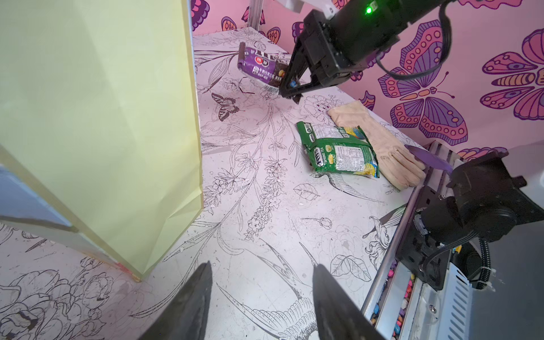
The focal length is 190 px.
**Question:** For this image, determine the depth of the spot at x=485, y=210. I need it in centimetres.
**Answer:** Roughly 25 centimetres.

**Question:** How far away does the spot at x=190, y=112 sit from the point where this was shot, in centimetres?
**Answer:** Close to 15 centimetres.

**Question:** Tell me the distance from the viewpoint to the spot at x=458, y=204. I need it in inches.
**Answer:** Its depth is about 11 inches.

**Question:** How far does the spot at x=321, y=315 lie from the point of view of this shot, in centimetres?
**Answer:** Close to 8 centimetres.

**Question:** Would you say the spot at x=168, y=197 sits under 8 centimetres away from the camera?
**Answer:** No.

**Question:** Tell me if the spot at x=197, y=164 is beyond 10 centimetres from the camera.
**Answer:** Yes.

